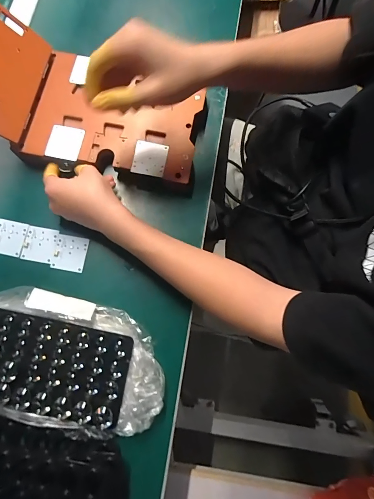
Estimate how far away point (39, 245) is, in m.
0.394
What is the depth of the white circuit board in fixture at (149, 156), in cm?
38.7
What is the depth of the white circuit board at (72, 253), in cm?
39.3
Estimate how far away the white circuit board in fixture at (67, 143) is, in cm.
39.9
